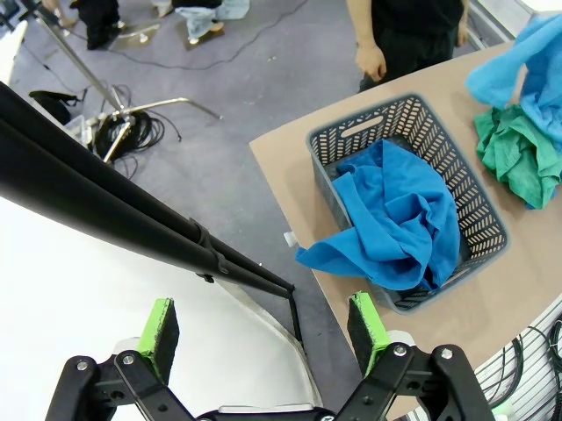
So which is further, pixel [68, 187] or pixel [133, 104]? Pixel [133, 104]
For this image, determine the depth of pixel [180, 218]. 28.5 cm
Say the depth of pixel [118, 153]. 170.7 cm
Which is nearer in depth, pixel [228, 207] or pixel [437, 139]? Pixel [437, 139]
